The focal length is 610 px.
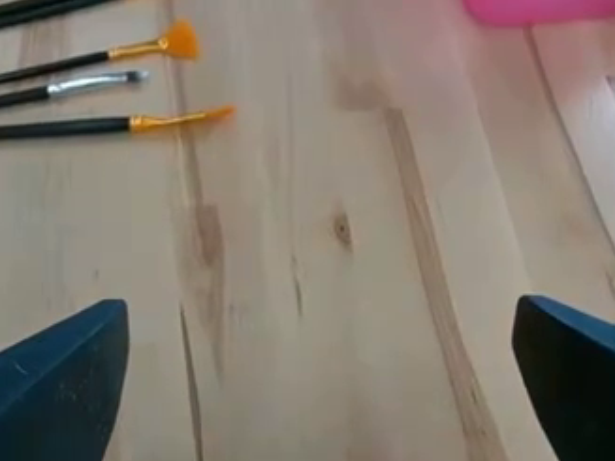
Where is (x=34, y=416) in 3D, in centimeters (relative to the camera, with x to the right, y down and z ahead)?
(-3.3, 2.2, 7.2)

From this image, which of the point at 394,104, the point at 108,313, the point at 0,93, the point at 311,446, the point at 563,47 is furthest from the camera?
the point at 563,47

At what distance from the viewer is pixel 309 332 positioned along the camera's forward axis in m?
0.29

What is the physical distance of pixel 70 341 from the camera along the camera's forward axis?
0.277 ft

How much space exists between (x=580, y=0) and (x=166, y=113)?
0.811ft

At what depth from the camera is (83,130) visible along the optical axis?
30.3 centimetres

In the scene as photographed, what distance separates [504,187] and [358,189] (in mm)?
81

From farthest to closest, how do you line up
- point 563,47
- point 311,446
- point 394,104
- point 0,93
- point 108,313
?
point 563,47, point 394,104, point 0,93, point 311,446, point 108,313

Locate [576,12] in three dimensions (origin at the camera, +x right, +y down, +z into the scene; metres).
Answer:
(0.161, -0.131, 0.372)

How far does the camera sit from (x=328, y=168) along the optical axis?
1.054 ft

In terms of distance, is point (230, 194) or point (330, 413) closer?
point (330, 413)

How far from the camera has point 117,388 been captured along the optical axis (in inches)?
3.92

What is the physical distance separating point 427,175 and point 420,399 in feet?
0.38

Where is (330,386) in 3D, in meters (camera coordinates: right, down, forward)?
(0.010, 0.072, 0.283)

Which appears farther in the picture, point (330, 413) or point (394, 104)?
point (394, 104)

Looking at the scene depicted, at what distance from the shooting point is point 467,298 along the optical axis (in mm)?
309

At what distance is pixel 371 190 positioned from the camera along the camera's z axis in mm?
321

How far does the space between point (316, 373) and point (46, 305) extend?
0.420 feet

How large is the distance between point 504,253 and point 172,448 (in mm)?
190

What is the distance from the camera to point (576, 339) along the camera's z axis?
91mm

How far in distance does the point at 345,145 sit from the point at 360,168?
0.01 metres

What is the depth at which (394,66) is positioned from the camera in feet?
1.15

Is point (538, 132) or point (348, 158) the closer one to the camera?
point (348, 158)
